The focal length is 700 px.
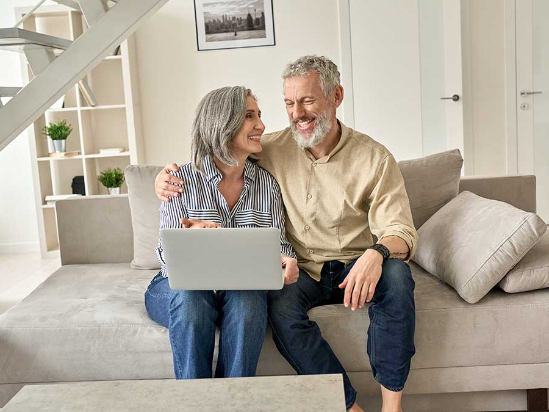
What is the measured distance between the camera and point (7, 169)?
5.36 metres

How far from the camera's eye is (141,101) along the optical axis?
5.34 m

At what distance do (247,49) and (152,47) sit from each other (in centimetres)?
72

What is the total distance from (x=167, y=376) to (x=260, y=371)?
0.91ft

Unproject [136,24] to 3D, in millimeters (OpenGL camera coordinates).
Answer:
(-579, 759, -2925)

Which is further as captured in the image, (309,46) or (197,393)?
(309,46)

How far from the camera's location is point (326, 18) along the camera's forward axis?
16.9 ft

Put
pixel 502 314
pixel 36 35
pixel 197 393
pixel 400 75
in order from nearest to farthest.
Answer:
pixel 197 393
pixel 502 314
pixel 36 35
pixel 400 75

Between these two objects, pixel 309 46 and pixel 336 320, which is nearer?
pixel 336 320

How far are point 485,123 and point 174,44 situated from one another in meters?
2.39

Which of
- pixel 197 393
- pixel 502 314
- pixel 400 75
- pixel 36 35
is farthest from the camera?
pixel 400 75

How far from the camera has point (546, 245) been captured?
2.20 metres

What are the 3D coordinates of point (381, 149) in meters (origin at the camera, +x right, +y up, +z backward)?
(0.35, 0.18, -2.25)

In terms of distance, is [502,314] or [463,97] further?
[463,97]

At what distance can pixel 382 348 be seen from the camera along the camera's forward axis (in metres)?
1.96

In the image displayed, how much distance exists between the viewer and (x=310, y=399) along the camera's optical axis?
146 cm

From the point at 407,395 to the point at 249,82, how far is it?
353 centimetres

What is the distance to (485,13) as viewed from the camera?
5016mm

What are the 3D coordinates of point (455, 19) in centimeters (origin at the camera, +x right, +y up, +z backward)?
(126, 130, -487)

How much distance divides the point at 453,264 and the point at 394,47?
3.22 metres

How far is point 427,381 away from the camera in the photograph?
2065 millimetres

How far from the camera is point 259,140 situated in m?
2.22

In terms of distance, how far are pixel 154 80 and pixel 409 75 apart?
1906mm
